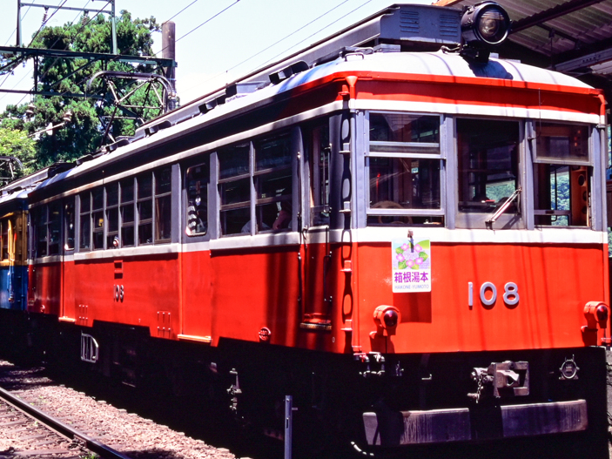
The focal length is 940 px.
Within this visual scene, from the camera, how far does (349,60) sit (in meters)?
6.89

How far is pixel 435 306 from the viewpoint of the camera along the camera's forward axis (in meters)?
6.69

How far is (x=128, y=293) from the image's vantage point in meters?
10.6

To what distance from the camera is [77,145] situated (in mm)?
35561

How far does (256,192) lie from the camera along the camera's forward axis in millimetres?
7646

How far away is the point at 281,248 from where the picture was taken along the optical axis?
7.26 meters

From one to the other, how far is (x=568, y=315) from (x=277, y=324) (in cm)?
221

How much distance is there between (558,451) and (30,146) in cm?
5115

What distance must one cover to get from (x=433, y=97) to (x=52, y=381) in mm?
9878

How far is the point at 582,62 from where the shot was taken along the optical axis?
31.4 ft

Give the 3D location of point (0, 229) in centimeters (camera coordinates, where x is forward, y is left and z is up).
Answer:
(1836, 602, 0)

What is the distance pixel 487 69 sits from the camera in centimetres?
718

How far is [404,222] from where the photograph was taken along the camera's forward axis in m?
6.74

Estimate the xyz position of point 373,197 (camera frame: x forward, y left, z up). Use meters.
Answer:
(6.63, -0.47, 0.23)

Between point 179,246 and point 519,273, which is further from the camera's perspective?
point 179,246

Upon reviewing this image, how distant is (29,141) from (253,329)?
5039 cm

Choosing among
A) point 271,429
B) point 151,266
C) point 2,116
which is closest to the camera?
point 271,429

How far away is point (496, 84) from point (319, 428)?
296 cm

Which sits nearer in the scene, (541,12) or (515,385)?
(515,385)

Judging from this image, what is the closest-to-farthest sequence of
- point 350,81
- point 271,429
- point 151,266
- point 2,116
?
1. point 350,81
2. point 271,429
3. point 151,266
4. point 2,116

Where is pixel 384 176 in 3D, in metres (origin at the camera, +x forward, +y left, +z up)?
(6.70, -0.56, 0.38)

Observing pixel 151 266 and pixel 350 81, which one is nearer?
pixel 350 81

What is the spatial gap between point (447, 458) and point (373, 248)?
2.01 m
